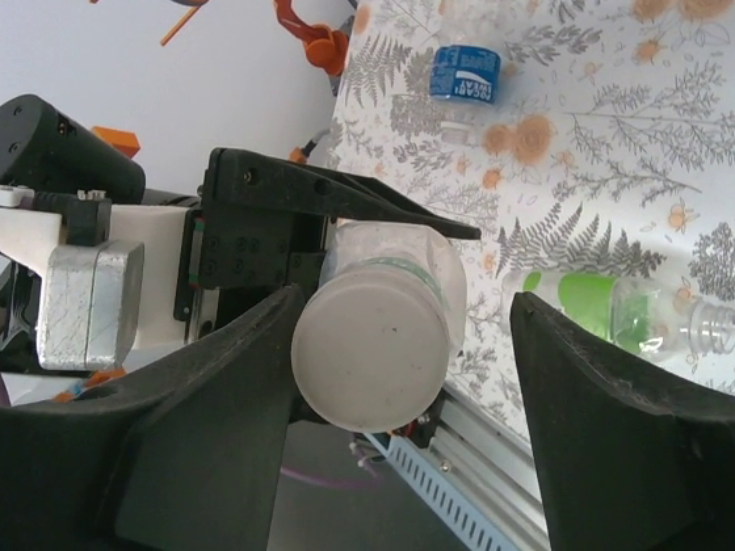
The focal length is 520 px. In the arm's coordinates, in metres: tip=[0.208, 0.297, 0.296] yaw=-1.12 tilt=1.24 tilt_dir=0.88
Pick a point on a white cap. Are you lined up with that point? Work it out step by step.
White cap: at (378, 348)
Going straight down, the gripper lands at: (440, 301)
Offset right in the image ≈ 0.014 m, after correcting for the viewing angle (in raw pixels, the point is left of the landing spot)
Offset up in the image ≈ -0.012 m
Image right, in the arm's axes = (cos(yaw), sin(yaw)) = (cos(-1.12), sin(-1.12)) = (0.436, -0.900)
Image up, in the arm's axes = (-sin(yaw), cos(yaw)) = (0.900, 0.436)
Move = offset right × image right + offset up × image up = 0.014 × (0.436, -0.900) + (-0.012) × (0.900, 0.436) = (-0.005, -0.018) m
Goal = tip + move = (0.208, 0.297) + (-0.005, -0.018) = (0.203, 0.279) m
Distance to move = √((-0.005)² + (-0.018)²) = 0.019 m
Lined up (within 0.02 m)? 0.019 < 0.02, so yes
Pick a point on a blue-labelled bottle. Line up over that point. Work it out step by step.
Blue-labelled bottle: at (463, 70)
Going straight down, the gripper lands at: (440, 301)
Offset right in the image ≈ -0.193 m, after correcting for the viewing angle (in raw pixels, the point is right of the landing spot)
Offset up in the image ≈ 0.218 m
Image right, in the arm's axes = (cos(yaw), sin(yaw)) = (cos(-1.12), sin(-1.12)) = (0.436, -0.900)
Image up, in the arm's axes = (-sin(yaw), cos(yaw)) = (0.900, 0.436)
Move = offset right × image right + offset up × image up = -0.193 × (0.436, -0.900) + 0.218 × (0.900, 0.436) = (0.112, 0.269) m
Goal = tip + move = (0.208, 0.297) + (0.112, 0.269) = (0.320, 0.566) m
Distance to move = √(0.112² + 0.269²) = 0.291 m
Lined up before the move (within 0.02 m)? 0.291 ≥ 0.02, so no
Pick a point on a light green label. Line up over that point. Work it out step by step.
Light green label: at (608, 306)
Going straight down, the gripper lands at: (440, 301)
Offset right in the image ≈ -0.067 m, after correcting for the viewing angle (in raw pixels, the point is right of the landing spot)
Offset up in the image ≈ 0.004 m
Image right, in the arm's axes = (cos(yaw), sin(yaw)) = (cos(-1.12), sin(-1.12)) = (0.436, -0.900)
Image up, in the arm's axes = (-sin(yaw), cos(yaw)) = (0.900, 0.436)
Move = offset right × image right + offset up × image up = -0.067 × (0.436, -0.900) + 0.004 × (0.900, 0.436) = (-0.026, 0.062) m
Goal = tip + move = (0.208, 0.297) + (-0.026, 0.062) = (0.182, 0.359) m
Distance to move = √((-0.026)² + 0.062²) = 0.067 m
Lined up before the move (within 0.02 m)? 0.067 ≥ 0.02, so no
